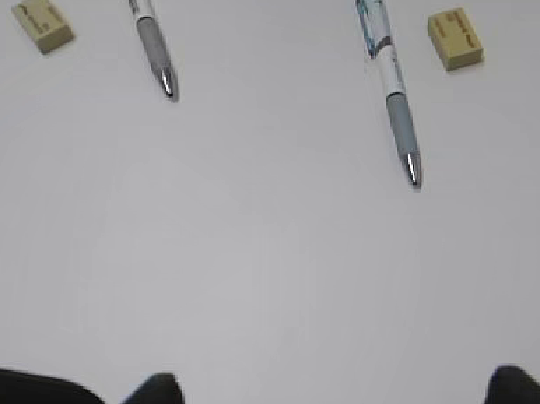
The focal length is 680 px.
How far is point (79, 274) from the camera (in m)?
0.347
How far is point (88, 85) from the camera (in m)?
0.391
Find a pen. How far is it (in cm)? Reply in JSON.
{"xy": [371, 4], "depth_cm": 39.7}
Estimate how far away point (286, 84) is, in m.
0.387
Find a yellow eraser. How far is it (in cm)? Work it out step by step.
Pixel: (458, 45)
Edges: (442, 13), (467, 65)
Apparent size = √((467 − 442)² + (65 − 13)²) = 58 px
Actual size ≈ 3.3 cm
Distance from the camera = focal length × actual size / apparent size = 680 × 3.3 / 58 = 38.7 cm
